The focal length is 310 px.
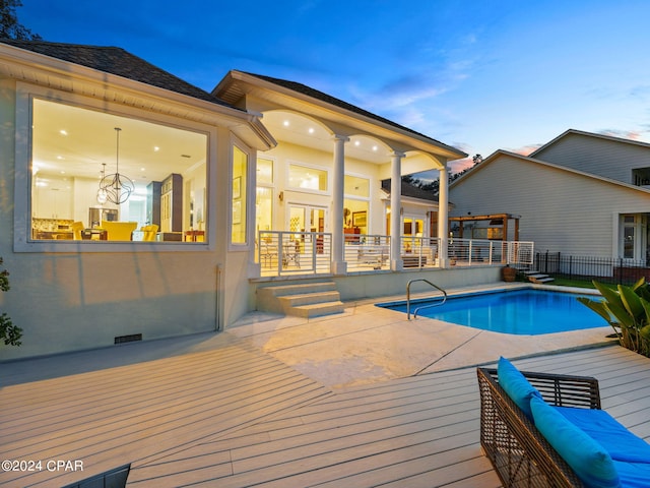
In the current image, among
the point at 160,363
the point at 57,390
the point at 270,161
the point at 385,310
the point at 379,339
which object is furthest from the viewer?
the point at 270,161

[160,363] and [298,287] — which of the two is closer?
[160,363]

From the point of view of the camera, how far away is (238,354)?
4.42m

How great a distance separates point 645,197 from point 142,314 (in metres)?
19.3

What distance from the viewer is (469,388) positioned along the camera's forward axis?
11.0ft

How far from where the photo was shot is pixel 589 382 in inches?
92.1

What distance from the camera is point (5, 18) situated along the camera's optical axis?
48.0 feet

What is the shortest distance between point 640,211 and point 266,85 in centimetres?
1689

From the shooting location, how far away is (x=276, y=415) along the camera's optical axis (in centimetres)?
279

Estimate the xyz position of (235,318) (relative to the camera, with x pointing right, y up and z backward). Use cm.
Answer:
(-184, -153, -634)

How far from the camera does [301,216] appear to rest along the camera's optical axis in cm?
1134

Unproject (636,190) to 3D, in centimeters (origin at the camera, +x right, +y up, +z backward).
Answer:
(1376, 236, -1368)

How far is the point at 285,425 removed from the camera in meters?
2.62

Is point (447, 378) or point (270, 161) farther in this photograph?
point (270, 161)

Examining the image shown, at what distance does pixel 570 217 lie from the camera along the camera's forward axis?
15.8 metres

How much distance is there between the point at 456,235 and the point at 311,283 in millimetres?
15933

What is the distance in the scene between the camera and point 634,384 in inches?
142

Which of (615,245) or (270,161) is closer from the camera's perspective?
(270,161)

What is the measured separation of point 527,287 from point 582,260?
5.32 meters

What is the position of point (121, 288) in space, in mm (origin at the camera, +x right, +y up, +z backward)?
(-3121, -677, -4742)

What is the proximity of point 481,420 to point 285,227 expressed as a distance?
9203 mm

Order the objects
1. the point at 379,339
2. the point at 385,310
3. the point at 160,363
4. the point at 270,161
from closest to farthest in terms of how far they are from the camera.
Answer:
the point at 160,363 → the point at 379,339 → the point at 385,310 → the point at 270,161

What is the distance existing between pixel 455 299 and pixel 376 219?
15.9 feet
